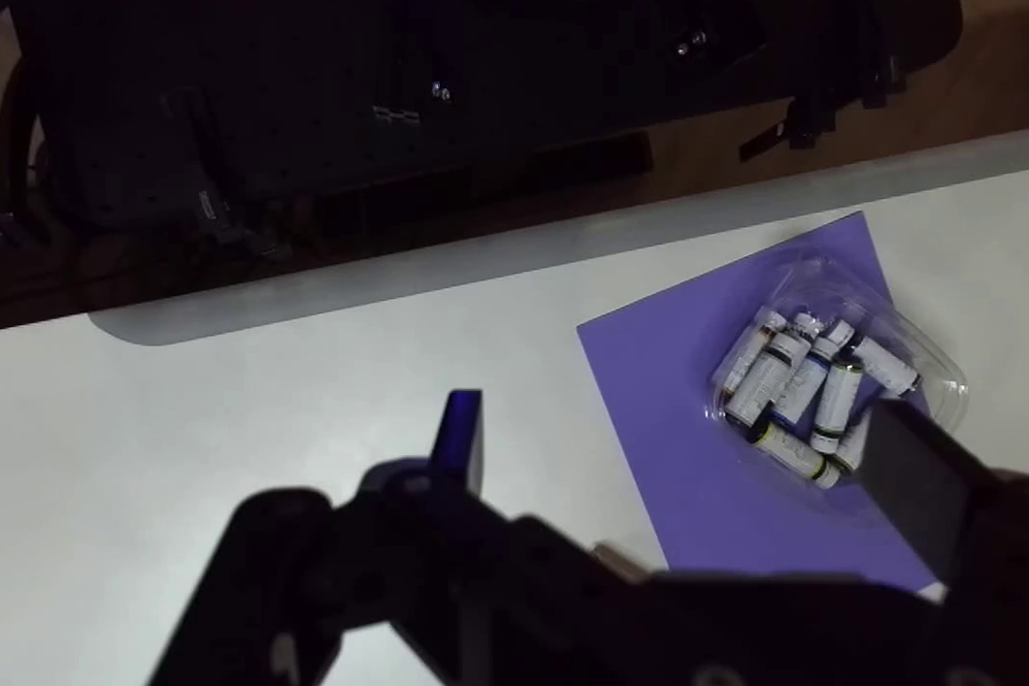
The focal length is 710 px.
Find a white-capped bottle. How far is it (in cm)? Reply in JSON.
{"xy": [788, 347], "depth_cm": 54.7}
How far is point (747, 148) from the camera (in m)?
1.233
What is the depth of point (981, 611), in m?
0.081
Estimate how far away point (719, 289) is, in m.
0.579
